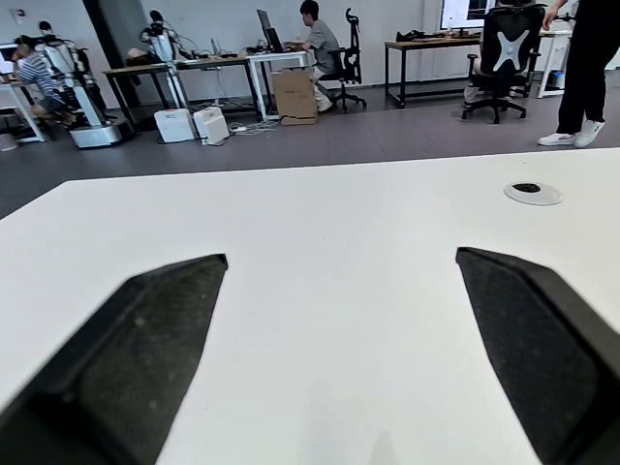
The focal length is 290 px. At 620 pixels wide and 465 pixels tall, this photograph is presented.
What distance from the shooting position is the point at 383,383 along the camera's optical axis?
192 mm

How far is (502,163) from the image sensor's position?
0.468 metres

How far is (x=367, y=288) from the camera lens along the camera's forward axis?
0.865ft

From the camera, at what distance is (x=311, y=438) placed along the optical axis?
17.0 cm

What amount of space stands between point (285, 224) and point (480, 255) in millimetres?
300

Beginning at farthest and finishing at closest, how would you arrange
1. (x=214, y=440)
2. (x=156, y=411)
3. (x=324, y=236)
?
(x=324, y=236) → (x=214, y=440) → (x=156, y=411)

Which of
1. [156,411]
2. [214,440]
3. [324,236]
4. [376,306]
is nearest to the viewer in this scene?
[156,411]

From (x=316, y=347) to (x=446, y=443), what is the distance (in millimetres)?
97

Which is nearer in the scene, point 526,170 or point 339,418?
point 339,418

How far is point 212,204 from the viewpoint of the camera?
43.3 centimetres

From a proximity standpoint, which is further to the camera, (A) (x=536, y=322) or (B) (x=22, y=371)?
(B) (x=22, y=371)

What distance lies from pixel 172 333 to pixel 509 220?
0.374 meters

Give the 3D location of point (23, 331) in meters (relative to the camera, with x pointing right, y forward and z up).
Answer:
(-0.262, 0.255, -0.074)

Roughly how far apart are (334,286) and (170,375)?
0.684 feet

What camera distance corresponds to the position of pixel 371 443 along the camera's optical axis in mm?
165

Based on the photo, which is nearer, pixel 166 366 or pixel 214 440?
pixel 166 366

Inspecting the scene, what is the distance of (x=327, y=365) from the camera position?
20.5 centimetres

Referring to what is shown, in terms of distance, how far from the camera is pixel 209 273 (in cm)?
8.8

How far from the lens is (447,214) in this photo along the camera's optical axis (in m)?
0.359

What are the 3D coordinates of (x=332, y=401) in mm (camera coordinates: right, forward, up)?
(7, 185, -97)

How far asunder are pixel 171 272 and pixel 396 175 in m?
0.436

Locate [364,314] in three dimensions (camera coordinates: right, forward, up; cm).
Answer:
(3.6, 23.9, -5.4)

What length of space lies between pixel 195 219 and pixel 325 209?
180 mm
